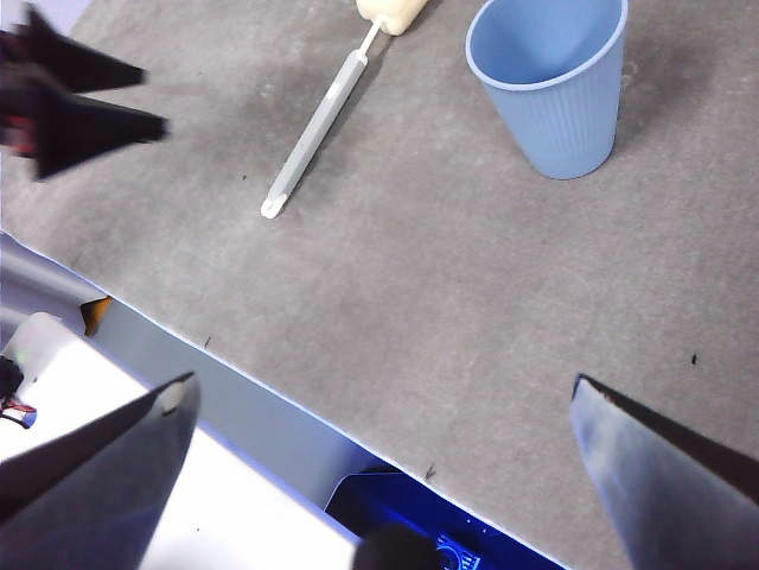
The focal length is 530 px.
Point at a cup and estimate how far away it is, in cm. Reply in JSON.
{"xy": [550, 89], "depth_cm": 27.5}
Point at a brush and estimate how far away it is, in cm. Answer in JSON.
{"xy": [313, 130], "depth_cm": 45.1}
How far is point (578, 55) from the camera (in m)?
0.333
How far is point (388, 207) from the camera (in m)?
0.410
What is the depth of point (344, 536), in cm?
33.5
